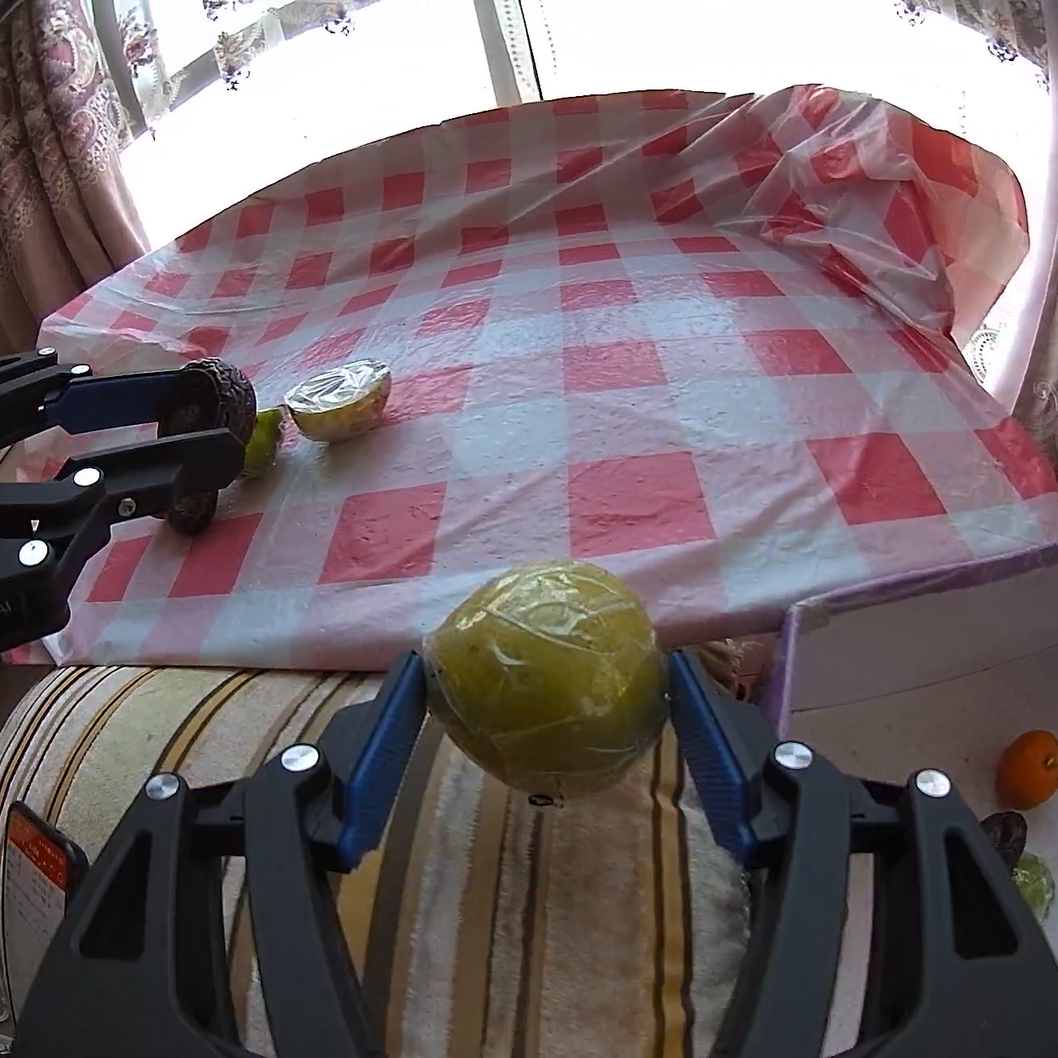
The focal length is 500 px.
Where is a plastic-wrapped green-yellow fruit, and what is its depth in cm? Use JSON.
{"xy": [548, 666], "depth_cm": 10.0}
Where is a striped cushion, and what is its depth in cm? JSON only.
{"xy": [503, 927], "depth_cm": 10.0}
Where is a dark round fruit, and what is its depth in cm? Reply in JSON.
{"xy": [214, 395], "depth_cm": 11.8}
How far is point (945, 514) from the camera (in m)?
0.17
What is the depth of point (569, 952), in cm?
9.7
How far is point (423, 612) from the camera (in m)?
0.18
